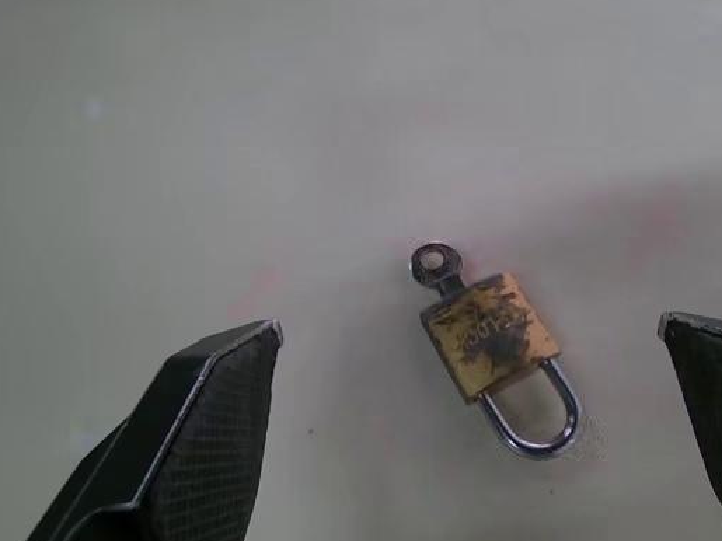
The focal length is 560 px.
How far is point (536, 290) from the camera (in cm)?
12.6
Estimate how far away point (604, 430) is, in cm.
11.0
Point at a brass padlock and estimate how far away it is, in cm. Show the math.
Location: (489, 338)
Edges: (436, 242), (557, 454)
Apparent size = sqrt((557 - 436)^2 + (454 - 242)^2) = 244 px
Real size ≈ 5.5 cm
Distance = focal length * real size / apparent size = 560 * 5.5 / 244 = 12.6 cm
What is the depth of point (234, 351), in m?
0.08
